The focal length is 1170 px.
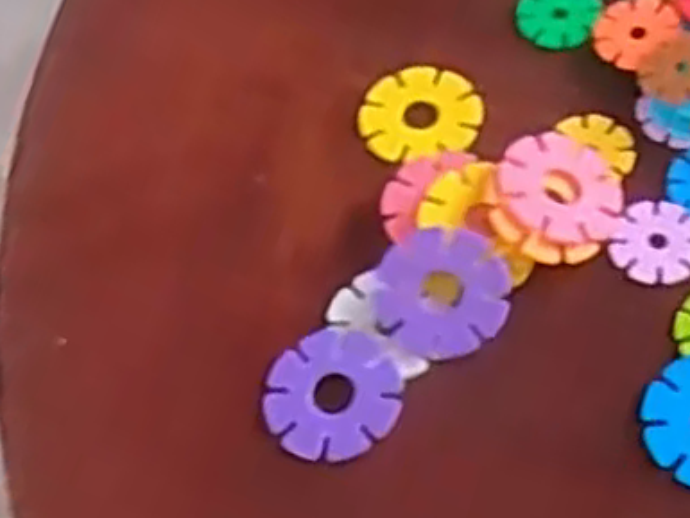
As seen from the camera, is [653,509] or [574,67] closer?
[653,509]

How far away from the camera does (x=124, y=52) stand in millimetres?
457

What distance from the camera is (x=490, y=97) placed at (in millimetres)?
431

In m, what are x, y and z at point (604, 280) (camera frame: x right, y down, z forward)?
(0.086, 0.007, 0.381)

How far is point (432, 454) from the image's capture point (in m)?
0.36

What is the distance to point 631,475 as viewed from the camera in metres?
0.35

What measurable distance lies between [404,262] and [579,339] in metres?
0.06

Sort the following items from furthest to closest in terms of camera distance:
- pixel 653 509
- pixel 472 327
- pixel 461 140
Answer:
pixel 461 140 > pixel 472 327 > pixel 653 509

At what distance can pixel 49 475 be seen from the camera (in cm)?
37.2

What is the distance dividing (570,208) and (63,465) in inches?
7.17

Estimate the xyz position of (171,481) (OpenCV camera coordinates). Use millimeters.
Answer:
(-53, 68, 367)

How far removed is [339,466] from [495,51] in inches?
6.85

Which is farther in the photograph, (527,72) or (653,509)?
(527,72)

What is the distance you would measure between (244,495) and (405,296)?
8.2 centimetres

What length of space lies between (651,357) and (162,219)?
17.6 cm

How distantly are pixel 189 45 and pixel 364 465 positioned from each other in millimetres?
184

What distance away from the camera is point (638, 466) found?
349 mm

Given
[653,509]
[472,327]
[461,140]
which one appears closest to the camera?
[653,509]

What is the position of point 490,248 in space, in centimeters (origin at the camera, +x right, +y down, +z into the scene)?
(4.7, -0.4, 38.1)

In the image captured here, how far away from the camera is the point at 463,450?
0.36 metres

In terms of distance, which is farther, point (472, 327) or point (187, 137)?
point (187, 137)

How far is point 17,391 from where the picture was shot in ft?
1.29

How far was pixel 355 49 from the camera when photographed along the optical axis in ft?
1.48
